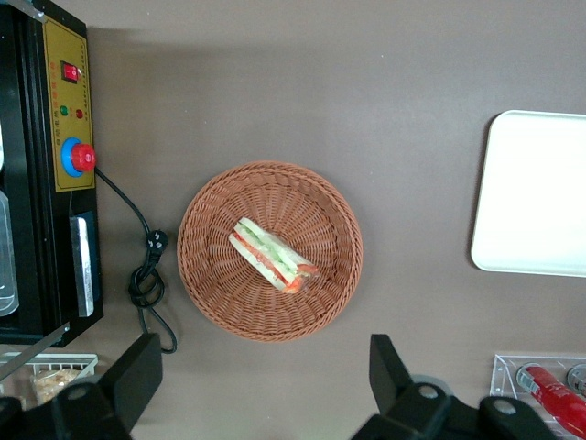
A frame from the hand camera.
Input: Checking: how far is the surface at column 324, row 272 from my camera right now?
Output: About 60.7 centimeters.
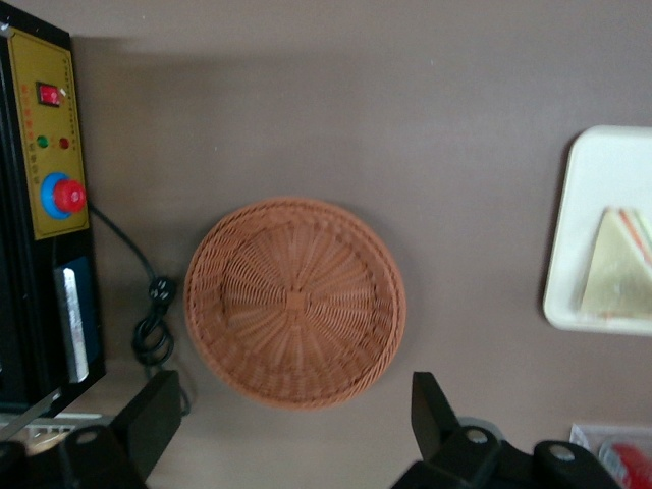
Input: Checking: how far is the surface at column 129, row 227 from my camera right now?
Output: About 56.8 centimeters.
